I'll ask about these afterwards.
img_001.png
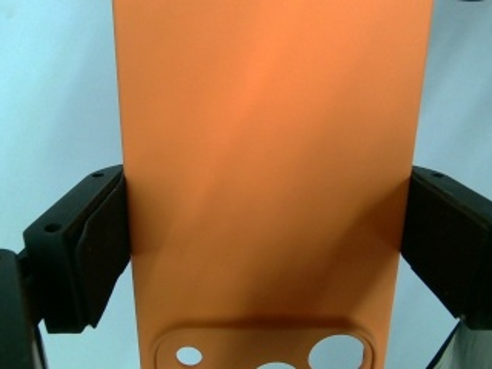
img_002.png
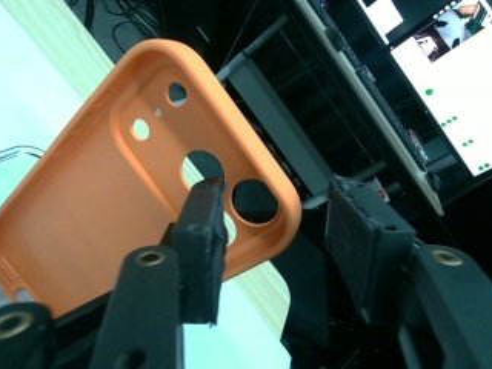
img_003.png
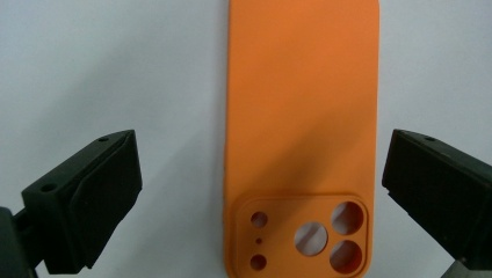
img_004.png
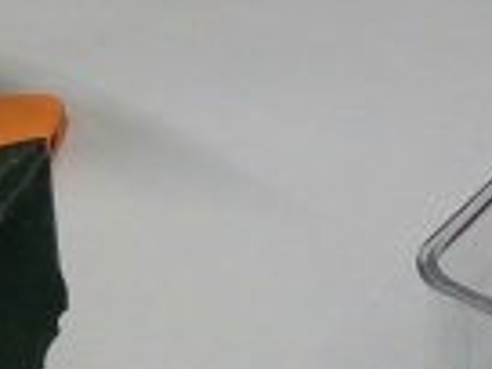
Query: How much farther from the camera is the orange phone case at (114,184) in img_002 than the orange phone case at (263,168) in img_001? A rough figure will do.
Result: 5 centimetres.
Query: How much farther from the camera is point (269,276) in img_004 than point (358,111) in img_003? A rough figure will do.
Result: 13 centimetres.
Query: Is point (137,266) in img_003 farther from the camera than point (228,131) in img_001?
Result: Yes.
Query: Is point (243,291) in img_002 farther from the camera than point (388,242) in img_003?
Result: Yes.
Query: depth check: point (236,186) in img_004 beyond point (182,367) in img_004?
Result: Yes.
